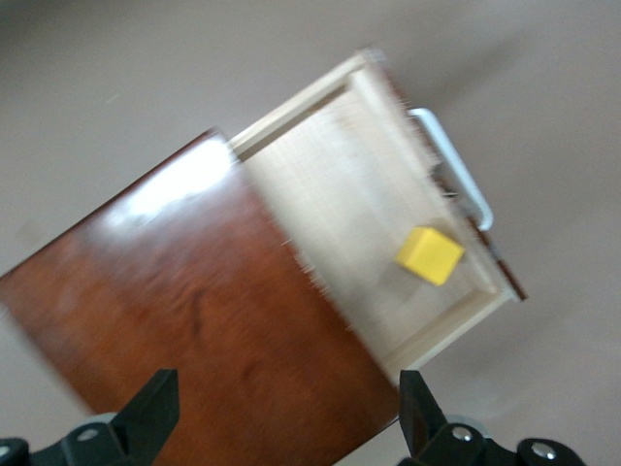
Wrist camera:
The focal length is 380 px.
depth from camera for the spot at (419, 173)
No need to be exact. 0.42 m
How far into the scene is the spot at (593, 306), counting from the camera? No need to be exact. 0.62 m
Length of the straight line joining the spot at (452, 398) and the spot at (604, 445)? No need to be exact. 0.29 m
Tell me if the spot at (251, 429) is nearer to the camera than 0.3 m. (yes/no) No
The spot at (361, 87) and the spot at (452, 398): which of them is farther from the lens? The spot at (452, 398)
Tell which is farther away: the spot at (436, 446) or the spot at (604, 445). The spot at (604, 445)
